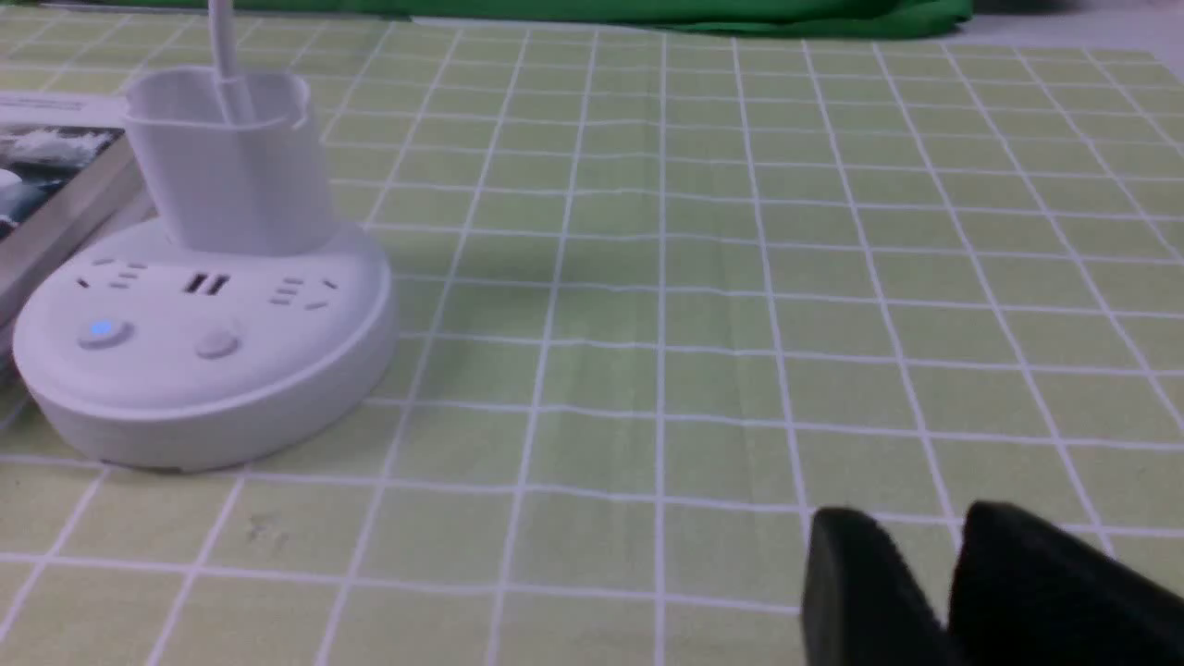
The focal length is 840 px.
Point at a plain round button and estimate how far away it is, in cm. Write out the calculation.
Location: (104, 334)
Opposite edges: (80, 333), (130, 333)
Span in pixels = 130 - 80 = 50 px
Actual span ~ 1.7 cm
Depth = focal length * actual span / span in pixels = 840 * 1.7 / 50 = 28.6 cm
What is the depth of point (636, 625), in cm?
25.2
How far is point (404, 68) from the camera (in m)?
0.553
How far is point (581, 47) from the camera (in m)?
0.587
